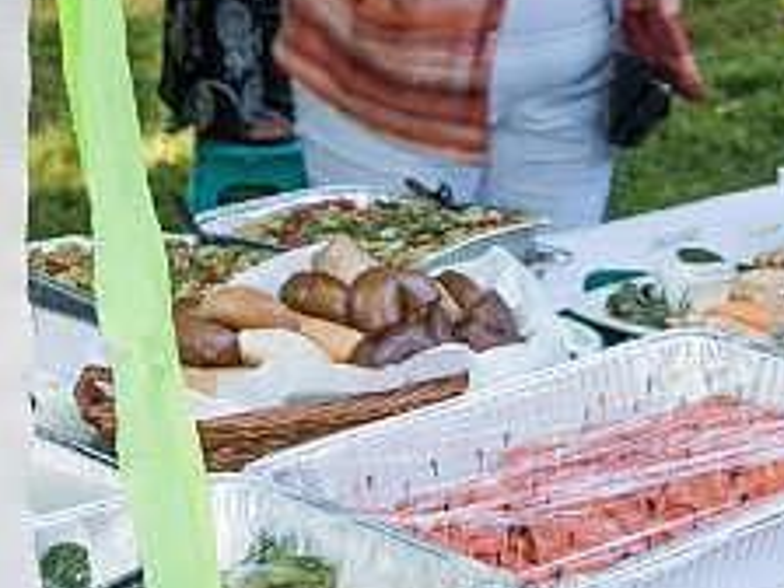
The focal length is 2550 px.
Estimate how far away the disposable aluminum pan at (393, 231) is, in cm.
258.4
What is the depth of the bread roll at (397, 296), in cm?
219.8
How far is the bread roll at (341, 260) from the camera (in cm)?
230.1
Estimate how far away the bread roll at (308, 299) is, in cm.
221.8
